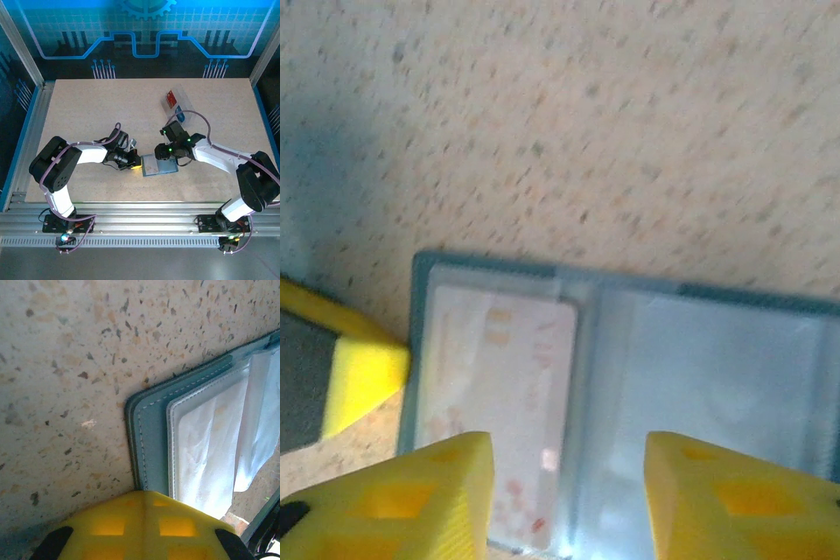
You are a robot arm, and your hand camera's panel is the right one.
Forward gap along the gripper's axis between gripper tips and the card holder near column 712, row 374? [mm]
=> Roughly 47 mm.
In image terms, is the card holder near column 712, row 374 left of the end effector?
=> No.
